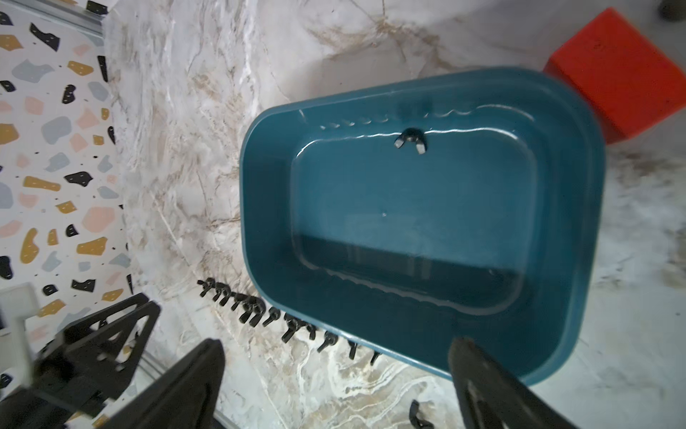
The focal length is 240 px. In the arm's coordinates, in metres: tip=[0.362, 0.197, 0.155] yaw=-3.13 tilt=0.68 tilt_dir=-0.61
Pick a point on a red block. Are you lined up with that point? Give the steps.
Red block: pixel (616, 74)
Going straight down, the gripper lands at: (424, 263)
Error right in the image ≈ 0.096 m
Error up in the image ≈ 0.114 m
Image right, in the arm's axes = (cos(yaw), sin(yaw)) = (cos(-3.13), sin(-3.13)) = (-1.000, -0.012)
Image up, in the arm's axes = (-sin(yaw), cos(yaw)) = (0.012, -1.000)
Move = error right × image right + error up × image up = 0.096 × (-1.000, -0.012) + 0.114 × (0.012, -1.000) = (-0.095, -0.115) m
Target = tip + move = (0.362, 0.197) + (-0.095, -0.115) = (0.267, 0.082) m
Length of the move = √((-0.095)² + (-0.115)²) = 0.149 m
Lined up (within 0.02 m)? 0.149 ≥ 0.02, so no
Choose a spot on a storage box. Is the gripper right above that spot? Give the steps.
Storage box: pixel (408, 223)
Going straight down, the gripper lands at: (424, 263)
Error right in the image ≈ -0.015 m
Error up in the image ≈ 0.031 m
Image right, in the arm's axes = (cos(yaw), sin(yaw)) = (cos(-3.13), sin(-3.13)) = (-1.000, -0.012)
Image up, in the arm's axes = (-sin(yaw), cos(yaw)) = (0.012, -1.000)
Move = error right × image right + error up × image up = -0.015 × (-1.000, -0.012) + 0.031 × (0.012, -1.000) = (0.015, -0.031) m
Target = tip + move = (0.362, 0.197) + (0.015, -0.031) = (0.377, 0.166) m
Length of the move = √(0.015² + (-0.031)²) = 0.034 m
Lined up (within 0.02 m)? 0.034 ≥ 0.02, so no
